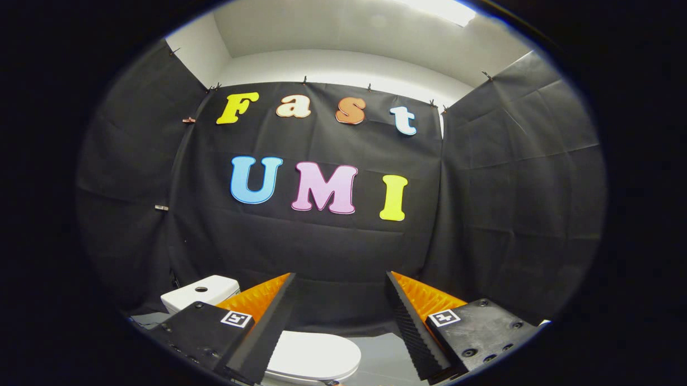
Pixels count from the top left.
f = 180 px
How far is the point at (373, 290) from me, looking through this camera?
955 millimetres.
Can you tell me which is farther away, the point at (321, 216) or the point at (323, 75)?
The point at (323, 75).
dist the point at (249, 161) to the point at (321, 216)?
577 millimetres.
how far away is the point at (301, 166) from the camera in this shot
1027 millimetres.
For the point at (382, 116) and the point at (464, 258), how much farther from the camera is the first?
386 millimetres.
